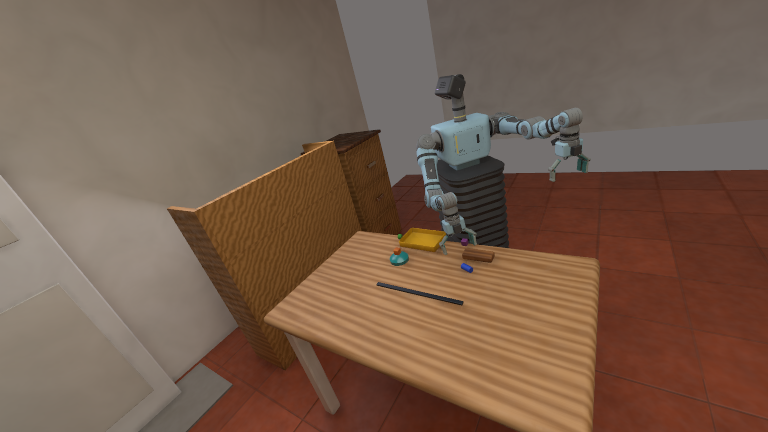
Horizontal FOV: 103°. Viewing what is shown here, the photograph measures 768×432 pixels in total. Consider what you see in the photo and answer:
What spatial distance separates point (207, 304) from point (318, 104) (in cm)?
215.4

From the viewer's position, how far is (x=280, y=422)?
1.809 m

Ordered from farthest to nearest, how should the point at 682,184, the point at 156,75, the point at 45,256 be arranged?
the point at 682,184 > the point at 156,75 > the point at 45,256

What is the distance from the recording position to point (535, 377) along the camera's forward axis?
91.5cm

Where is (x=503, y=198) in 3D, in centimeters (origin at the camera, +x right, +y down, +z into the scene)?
(64.4, -9.4, 166.9)

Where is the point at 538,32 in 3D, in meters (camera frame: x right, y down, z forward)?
(2.228, -2.646, 4.468)

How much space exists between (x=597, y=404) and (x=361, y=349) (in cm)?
125.0

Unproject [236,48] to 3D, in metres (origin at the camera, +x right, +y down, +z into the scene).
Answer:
(-1.189, -1.351, 2.498)

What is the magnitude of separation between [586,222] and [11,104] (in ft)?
12.988

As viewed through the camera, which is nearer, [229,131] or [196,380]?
[196,380]

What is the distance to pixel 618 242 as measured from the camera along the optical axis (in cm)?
246.9

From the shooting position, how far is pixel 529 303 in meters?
1.160

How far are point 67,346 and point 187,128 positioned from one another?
1479 mm

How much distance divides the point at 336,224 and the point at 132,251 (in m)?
1.347

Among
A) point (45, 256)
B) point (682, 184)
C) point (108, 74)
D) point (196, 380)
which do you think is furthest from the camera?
point (682, 184)

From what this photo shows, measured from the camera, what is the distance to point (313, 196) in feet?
7.357

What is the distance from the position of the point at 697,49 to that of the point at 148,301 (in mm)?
6215

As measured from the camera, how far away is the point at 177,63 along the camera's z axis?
2.162 meters

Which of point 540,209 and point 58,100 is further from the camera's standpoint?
point 540,209

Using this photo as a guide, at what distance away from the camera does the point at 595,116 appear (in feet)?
15.121

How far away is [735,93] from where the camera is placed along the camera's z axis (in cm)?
376.9

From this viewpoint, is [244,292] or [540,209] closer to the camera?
[244,292]

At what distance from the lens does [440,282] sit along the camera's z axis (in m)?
1.378
